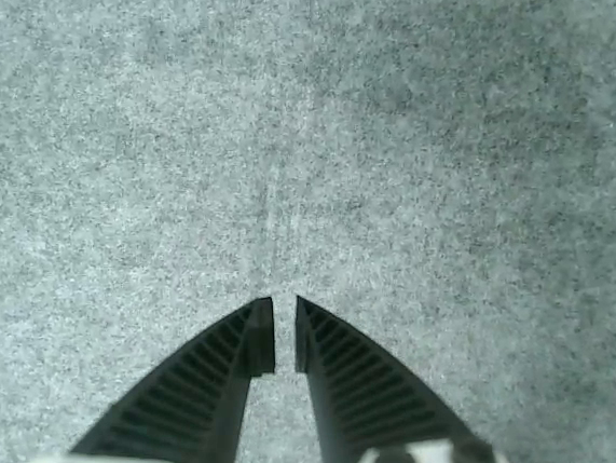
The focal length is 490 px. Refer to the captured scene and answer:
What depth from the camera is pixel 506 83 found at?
211 mm

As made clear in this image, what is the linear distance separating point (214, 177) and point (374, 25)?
97mm

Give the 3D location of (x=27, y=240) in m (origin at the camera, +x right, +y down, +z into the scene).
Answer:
(-0.136, 0.004, 0.235)

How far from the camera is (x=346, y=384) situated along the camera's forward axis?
9.8 centimetres

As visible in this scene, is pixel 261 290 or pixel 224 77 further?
pixel 261 290

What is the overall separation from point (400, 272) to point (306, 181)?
0.206ft

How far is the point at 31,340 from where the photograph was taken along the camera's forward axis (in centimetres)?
24.9

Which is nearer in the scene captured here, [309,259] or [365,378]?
[365,378]

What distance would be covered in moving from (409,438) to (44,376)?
0.768 ft

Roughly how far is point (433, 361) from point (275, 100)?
0.482 ft

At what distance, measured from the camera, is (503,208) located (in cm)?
22.5

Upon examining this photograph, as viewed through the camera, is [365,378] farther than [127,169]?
No

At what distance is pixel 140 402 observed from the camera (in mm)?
90

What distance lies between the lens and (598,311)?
0.776ft

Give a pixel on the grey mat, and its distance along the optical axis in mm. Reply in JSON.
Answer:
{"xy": [409, 130], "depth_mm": 217}

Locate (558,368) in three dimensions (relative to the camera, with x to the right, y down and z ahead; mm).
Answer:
(123, 68, 244)

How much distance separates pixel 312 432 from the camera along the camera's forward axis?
253 millimetres

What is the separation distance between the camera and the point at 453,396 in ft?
0.810
